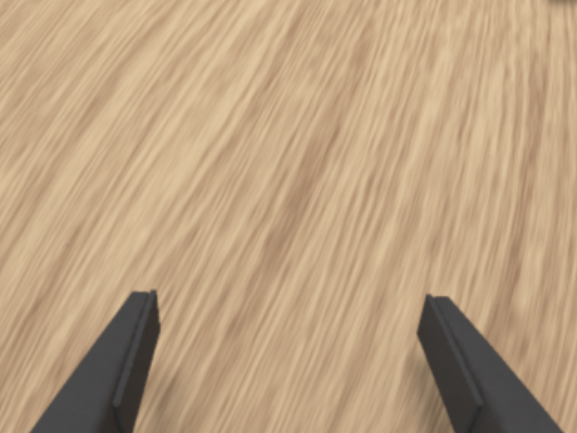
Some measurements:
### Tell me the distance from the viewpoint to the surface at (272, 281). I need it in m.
around 0.158 m

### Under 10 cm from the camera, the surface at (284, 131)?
no

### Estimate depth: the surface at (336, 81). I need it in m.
around 0.193 m

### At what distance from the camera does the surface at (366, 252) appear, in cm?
around 16.0 cm

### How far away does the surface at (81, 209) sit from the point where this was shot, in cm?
around 17.8 cm

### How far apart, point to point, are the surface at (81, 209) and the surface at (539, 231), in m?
around 0.173 m

